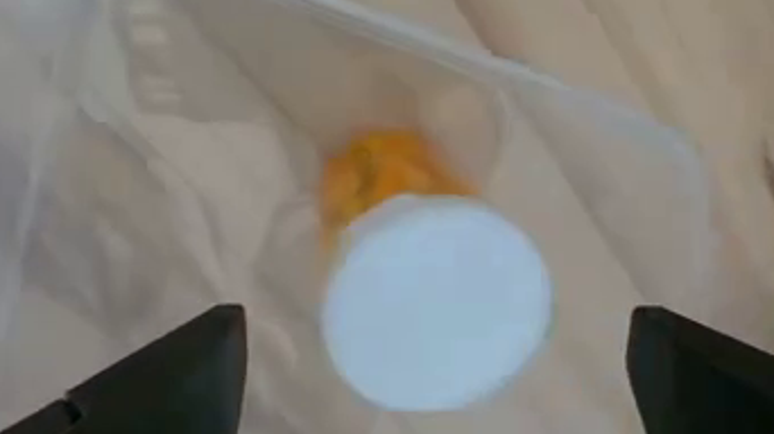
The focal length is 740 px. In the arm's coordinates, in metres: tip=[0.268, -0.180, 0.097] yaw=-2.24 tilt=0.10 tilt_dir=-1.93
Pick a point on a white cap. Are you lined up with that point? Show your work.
White cap: at (435, 299)
Going straight down, the gripper lands at: (408, 232)
Error right in the picture ≈ 0.005 m
Error up in the picture ≈ -0.015 m
Picture right, in the arm's axes = (cos(yaw), sin(yaw)) = (cos(-2.24), sin(-2.24)) = (-0.620, -0.784)
Picture up, in the arm's axes = (-sin(yaw), cos(yaw)) = (0.784, -0.620)
Move = error right · picture right + error up · picture up = 0.005 · (-0.620, -0.784) + (-0.015) · (0.784, -0.620) = (-0.015, 0.005) m
Goal = tip + move = (0.268, -0.180) + (-0.015, 0.005) = (0.253, -0.175) m
Length of the move = √((-0.015)² + 0.005²) = 0.016 m
Lined up (within 0.02 m)? 0.016 < 0.02, so yes
